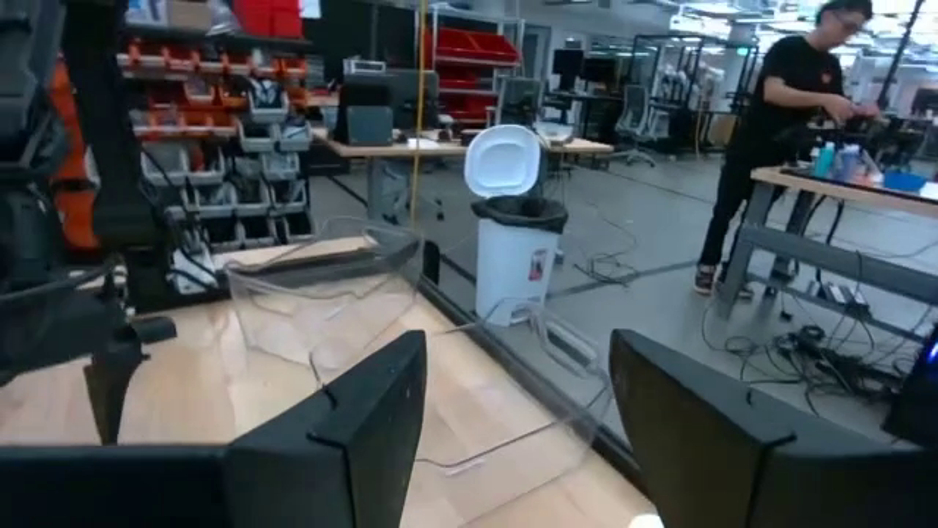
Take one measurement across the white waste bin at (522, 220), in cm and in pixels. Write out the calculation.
Actual span ≈ 42.0 cm
Edge pixels: (479, 227), (567, 220)
Span in the image = √((567 − 479)² + (227 − 220)²) = 88 px
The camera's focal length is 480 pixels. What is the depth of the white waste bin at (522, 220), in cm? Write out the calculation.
Depth = focal length × actual span ÷ span in the image = 480 × 42.0 ÷ 88 = 229.1 cm
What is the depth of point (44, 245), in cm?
33.6
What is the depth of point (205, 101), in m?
2.011
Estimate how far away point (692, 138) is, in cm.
588.4
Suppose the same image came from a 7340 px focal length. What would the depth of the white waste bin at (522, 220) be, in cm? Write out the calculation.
Depth = focal length × actual span ÷ span in the image = 7340 × 42.0 ÷ 88 = 3503.2 cm
